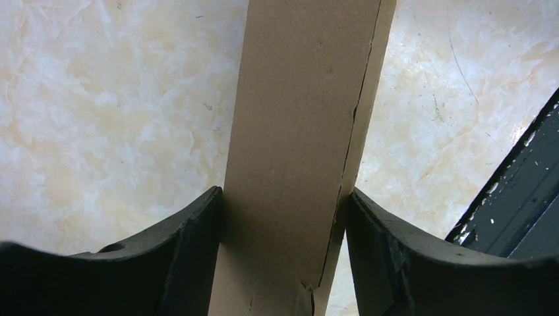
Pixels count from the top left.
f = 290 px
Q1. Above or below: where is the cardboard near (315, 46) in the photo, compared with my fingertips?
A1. above

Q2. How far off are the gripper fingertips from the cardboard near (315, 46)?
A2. 3.1 inches

